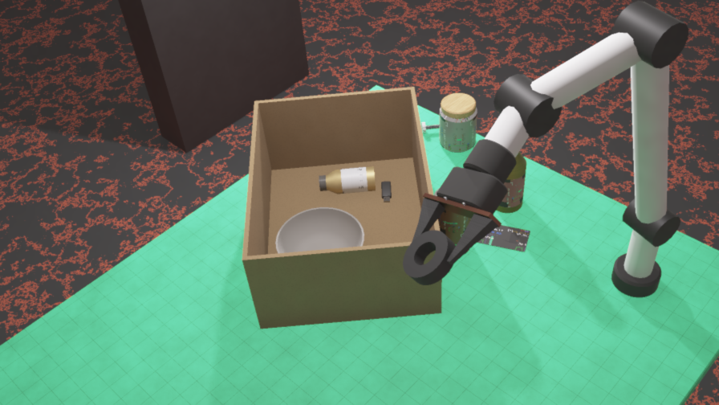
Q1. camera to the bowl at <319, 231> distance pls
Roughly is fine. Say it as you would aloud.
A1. five feet

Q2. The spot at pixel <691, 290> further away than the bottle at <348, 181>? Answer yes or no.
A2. no

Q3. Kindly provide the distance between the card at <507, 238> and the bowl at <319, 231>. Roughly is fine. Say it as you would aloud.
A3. one foot

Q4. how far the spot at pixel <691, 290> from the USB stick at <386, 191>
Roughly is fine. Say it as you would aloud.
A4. two feet

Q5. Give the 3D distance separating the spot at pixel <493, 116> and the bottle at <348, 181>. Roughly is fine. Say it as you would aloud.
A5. four feet

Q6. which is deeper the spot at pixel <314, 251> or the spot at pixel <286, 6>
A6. the spot at pixel <286, 6>

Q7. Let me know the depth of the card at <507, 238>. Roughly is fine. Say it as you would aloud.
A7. four feet

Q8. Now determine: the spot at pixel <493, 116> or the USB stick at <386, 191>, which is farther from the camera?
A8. the spot at pixel <493, 116>

